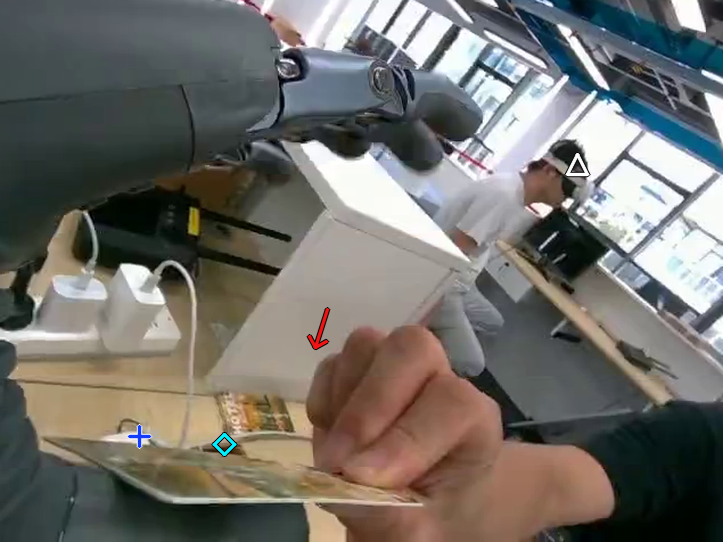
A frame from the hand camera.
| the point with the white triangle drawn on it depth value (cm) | 203.6 |
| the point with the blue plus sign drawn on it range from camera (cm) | 40.8 |
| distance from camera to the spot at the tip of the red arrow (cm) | 53.8 |
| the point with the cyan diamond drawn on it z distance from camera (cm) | 45.9 |
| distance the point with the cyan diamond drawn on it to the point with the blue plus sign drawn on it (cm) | 8.2 |
